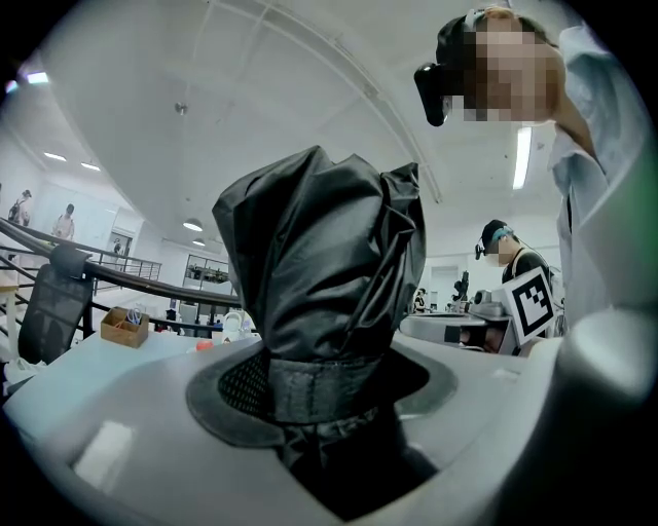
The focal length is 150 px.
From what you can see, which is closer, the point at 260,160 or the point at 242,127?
the point at 242,127

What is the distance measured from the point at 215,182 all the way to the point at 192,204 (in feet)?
5.381

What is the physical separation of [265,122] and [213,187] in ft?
8.032

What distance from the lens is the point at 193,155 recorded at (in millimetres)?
2355

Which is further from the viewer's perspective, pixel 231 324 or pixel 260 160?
pixel 260 160

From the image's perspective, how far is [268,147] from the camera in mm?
2489

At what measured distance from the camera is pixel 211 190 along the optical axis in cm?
349.0

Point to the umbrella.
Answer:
(324, 277)

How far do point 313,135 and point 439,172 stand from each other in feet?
7.907

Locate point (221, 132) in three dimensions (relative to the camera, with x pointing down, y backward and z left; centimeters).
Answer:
(-230.6, -202.2, 184.9)

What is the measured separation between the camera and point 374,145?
229.5cm

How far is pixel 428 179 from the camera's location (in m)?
2.530

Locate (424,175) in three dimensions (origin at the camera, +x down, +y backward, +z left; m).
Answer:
(-1.611, -2.457, -1.916)

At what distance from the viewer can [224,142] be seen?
224.5cm

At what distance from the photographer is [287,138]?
2325mm

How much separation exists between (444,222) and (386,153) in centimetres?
211.2

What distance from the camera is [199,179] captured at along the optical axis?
3036mm
